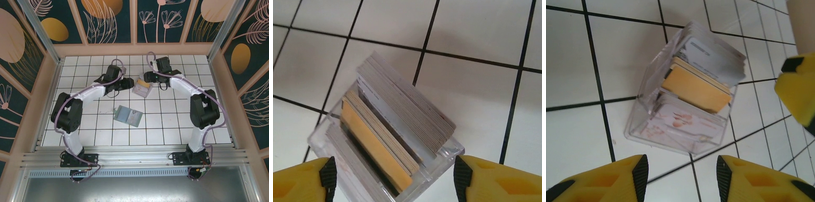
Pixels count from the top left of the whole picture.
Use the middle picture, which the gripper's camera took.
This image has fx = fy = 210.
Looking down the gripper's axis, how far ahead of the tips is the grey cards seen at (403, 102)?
60 millimeters
